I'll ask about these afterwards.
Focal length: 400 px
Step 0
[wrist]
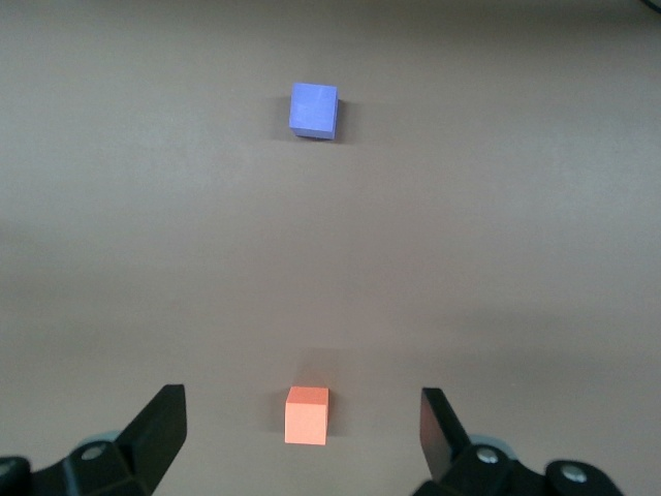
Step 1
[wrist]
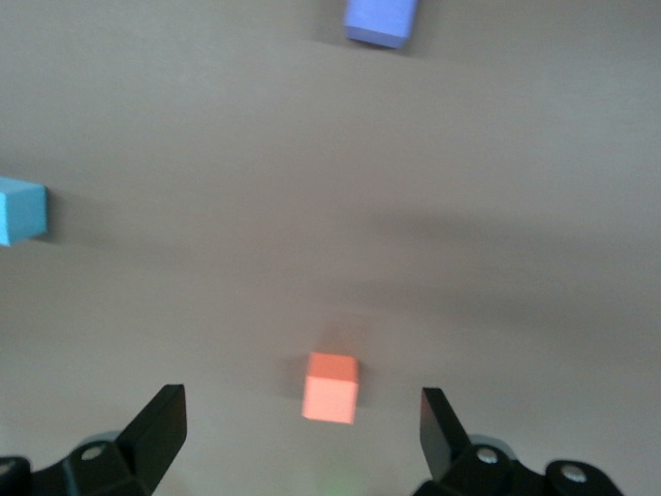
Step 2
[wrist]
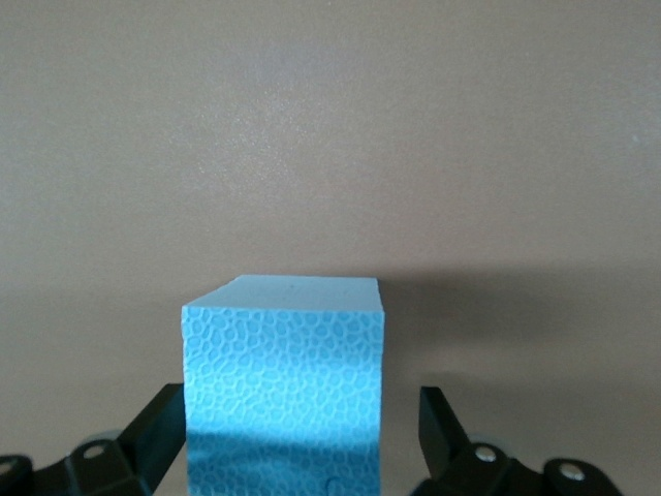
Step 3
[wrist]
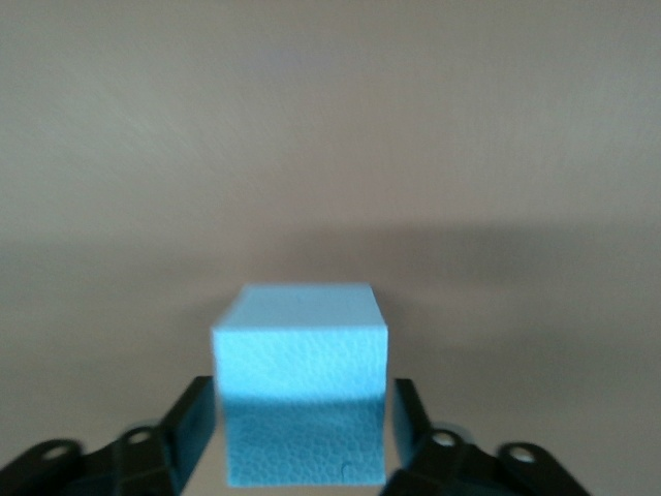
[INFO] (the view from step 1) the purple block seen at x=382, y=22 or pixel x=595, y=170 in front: the purple block seen at x=382, y=22
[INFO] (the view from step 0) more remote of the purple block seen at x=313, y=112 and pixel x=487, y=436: pixel x=487, y=436
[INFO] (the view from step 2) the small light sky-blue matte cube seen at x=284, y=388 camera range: 11 cm
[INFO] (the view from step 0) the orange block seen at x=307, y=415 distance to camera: 59 cm
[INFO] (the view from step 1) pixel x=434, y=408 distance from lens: 13 cm
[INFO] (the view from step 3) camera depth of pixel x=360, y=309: 16 cm
